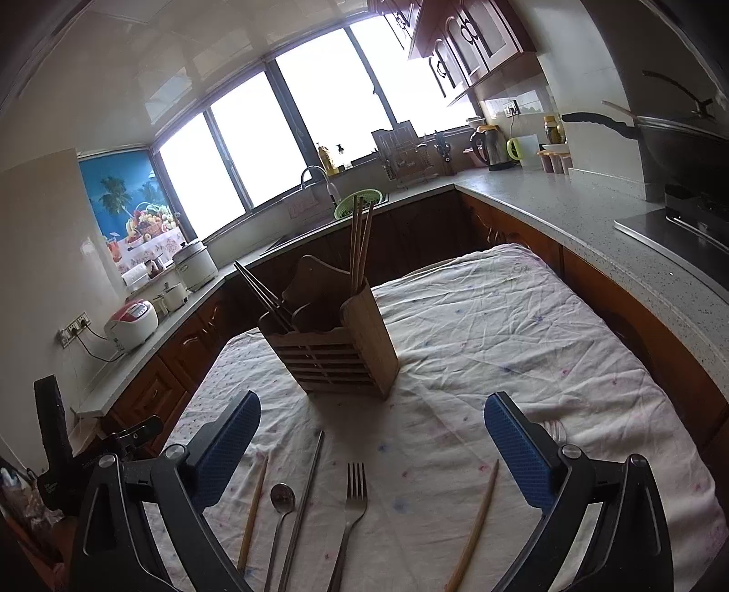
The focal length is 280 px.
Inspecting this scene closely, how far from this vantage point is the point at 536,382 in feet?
0.880

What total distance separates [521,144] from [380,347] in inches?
46.79

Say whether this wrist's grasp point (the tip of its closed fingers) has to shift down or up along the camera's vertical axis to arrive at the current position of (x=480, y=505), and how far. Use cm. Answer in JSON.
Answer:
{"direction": "down", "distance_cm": 13.0}

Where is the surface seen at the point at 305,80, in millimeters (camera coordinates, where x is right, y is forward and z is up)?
(-504, 1567, 1783)

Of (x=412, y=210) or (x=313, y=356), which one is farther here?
(x=412, y=210)

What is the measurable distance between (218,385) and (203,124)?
94.28 inches

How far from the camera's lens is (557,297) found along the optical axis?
36.4 cm

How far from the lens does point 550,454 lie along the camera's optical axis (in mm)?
64

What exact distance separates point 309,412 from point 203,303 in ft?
4.299

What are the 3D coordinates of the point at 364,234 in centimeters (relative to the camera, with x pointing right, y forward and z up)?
(-0.7, 30.9, 8.8)

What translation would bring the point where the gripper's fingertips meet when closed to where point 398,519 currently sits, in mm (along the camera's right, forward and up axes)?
(25, 76, -153)

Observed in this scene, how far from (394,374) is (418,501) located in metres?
0.185

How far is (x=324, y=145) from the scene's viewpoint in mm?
1744

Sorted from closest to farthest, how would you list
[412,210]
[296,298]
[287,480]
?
[287,480]
[296,298]
[412,210]

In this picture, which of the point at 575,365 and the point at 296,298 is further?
the point at 296,298

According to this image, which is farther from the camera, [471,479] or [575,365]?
[575,365]

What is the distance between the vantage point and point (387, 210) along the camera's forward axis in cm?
133.9

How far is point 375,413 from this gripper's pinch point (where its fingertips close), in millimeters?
223

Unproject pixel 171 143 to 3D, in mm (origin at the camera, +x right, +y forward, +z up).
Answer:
(-1842, 1746, 1569)

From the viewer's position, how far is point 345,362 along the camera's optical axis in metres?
0.335

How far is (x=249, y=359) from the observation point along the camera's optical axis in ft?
1.935

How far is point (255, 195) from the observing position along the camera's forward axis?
2060 mm

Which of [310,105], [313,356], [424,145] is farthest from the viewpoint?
[310,105]

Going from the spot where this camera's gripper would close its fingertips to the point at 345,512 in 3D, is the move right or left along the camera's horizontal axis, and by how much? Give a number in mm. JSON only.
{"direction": "left", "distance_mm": 26}

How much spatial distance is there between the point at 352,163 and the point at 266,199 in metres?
0.797

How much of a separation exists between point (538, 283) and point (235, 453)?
476 mm

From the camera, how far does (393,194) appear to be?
5.167 ft
